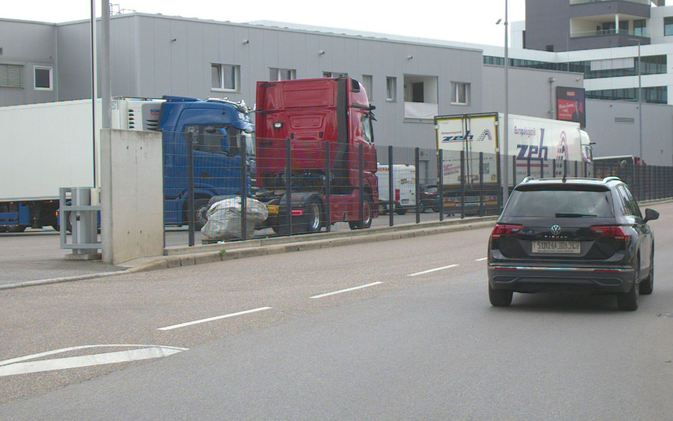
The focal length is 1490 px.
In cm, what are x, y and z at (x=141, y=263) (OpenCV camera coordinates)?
(-321, 86, 2439)

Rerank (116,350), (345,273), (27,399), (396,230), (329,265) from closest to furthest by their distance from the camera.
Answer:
(27,399), (116,350), (345,273), (329,265), (396,230)

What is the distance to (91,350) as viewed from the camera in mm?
13382

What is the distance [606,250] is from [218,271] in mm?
8570

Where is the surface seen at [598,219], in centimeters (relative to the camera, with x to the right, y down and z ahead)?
(303, 11, 1724)

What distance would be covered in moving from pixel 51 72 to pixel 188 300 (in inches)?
2232

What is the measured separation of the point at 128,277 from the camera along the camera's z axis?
22.6 metres

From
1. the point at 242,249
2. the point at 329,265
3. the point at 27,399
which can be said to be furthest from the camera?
the point at 242,249

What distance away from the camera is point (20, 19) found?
72166 millimetres

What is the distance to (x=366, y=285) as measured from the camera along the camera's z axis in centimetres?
2179

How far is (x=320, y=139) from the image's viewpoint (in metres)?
37.6

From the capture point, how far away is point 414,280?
22.8 metres

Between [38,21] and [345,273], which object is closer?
[345,273]

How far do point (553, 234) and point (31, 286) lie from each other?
288 inches

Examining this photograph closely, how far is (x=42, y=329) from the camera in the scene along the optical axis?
14974 millimetres

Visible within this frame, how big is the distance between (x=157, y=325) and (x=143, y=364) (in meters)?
3.16

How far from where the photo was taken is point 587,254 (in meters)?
17.2

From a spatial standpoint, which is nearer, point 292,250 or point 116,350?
point 116,350

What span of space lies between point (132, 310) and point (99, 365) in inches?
190

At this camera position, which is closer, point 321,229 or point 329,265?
point 329,265

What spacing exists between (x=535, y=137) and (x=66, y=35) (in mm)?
26115

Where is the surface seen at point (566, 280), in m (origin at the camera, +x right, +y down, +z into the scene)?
(2.65, 0.80, 17.16)

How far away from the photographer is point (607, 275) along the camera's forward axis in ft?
55.9
